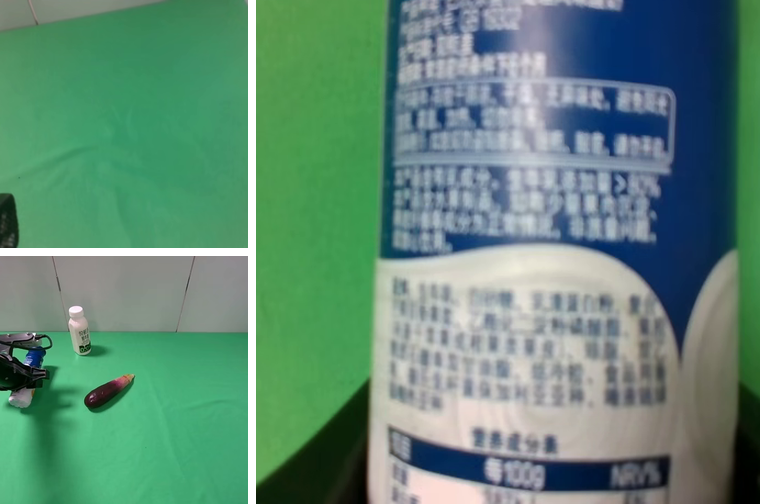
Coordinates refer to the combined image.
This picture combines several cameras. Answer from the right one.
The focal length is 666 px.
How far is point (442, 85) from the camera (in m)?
0.077
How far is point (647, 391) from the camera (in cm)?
7.5
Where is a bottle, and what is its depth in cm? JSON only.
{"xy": [559, 240], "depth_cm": 7.3}
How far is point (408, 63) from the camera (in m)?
0.081
